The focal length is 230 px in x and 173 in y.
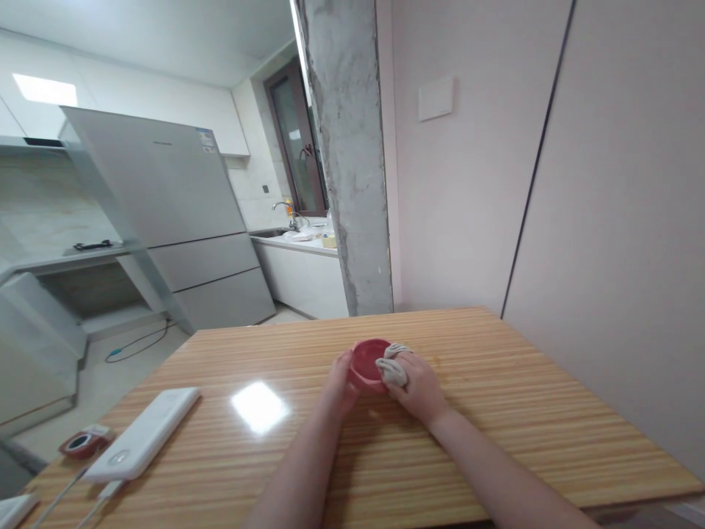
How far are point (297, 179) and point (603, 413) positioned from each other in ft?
8.061

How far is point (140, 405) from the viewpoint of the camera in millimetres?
476

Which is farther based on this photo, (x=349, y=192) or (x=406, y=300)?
(x=406, y=300)

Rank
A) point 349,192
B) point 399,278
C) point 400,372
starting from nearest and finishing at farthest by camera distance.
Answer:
point 400,372 < point 349,192 < point 399,278

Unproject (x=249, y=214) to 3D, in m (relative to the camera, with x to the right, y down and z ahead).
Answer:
(-1.112, -0.722, 2.552)

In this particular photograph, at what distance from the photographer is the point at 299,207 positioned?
227.5 cm

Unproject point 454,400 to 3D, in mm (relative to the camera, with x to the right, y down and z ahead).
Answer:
(182, 315, 394)

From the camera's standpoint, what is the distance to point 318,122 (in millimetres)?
726

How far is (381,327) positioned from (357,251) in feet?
1.351

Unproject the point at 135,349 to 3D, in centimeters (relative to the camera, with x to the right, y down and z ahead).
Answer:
(-168.4, 87.9, 189.8)

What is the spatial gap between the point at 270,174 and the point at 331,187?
1.690m

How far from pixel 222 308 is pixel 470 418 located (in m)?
1.649

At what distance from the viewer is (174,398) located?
1.481 ft

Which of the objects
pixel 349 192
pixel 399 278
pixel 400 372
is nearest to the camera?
pixel 400 372

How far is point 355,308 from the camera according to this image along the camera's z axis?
1.096m

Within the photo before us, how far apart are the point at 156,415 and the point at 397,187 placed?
86.4cm

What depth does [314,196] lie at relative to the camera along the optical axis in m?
2.152

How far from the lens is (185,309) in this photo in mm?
1574

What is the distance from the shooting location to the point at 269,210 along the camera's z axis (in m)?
2.345

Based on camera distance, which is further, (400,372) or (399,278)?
(399,278)

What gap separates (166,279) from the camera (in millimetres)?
1425

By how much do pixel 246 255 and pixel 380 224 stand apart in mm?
1147
